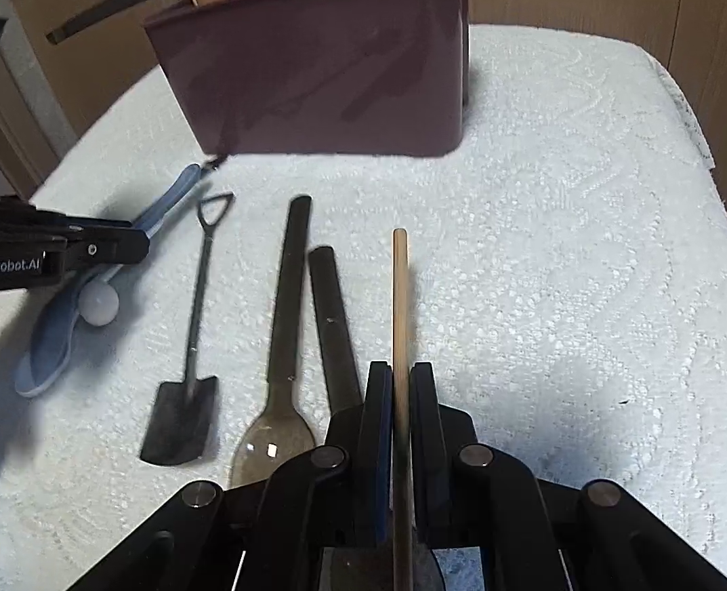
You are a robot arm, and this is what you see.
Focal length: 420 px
The white ball @ 101,304 — depth (millimeters)? Digits only.
181
What distance is there between the small shovel-shaped spoon @ 189,348 and the white ball @ 101,304 (millimeters)? Digits only.
58
Say how far the maroon utensil holder @ 321,64 is from the dark-handled utensil @ 335,321. [millimeters] Digits only.
127
Camera-to-wooden stick handle @ 400,294 range (millimeters)? Digits only.
151
What's the distance between the point at 179,95 and the wooden stick handle @ 400,294 (millimeters)? Digits only.
194
Out of the point at 524,291 and the maroon utensil holder @ 321,64, which one is the farther away?
maroon utensil holder @ 321,64
